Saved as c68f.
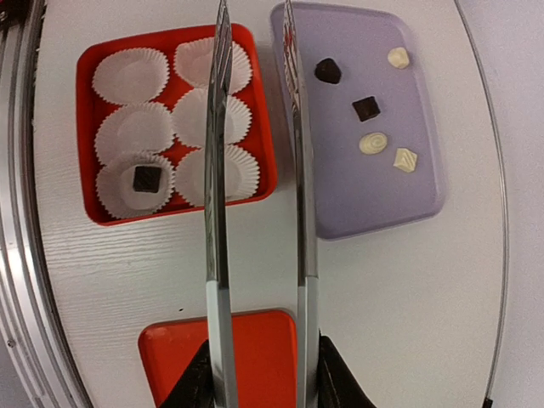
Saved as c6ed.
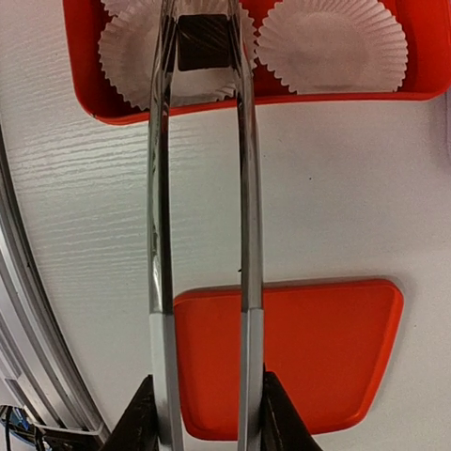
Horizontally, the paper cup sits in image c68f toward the left.
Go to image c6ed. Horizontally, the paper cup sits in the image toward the right.
